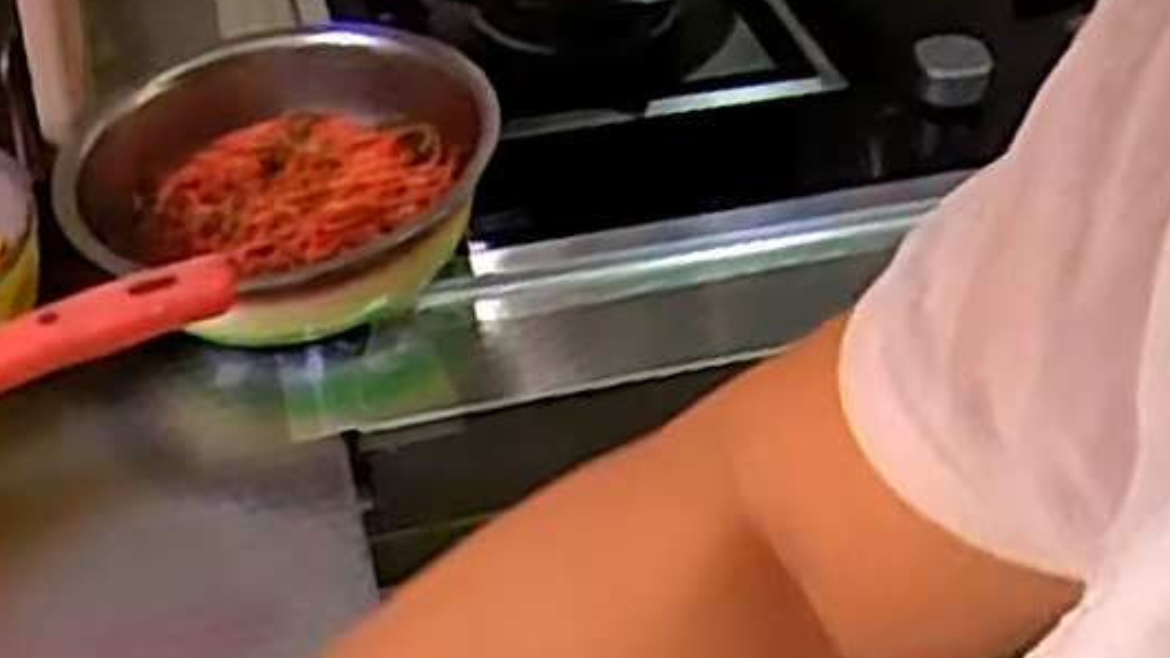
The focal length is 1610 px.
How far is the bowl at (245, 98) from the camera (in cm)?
75.3
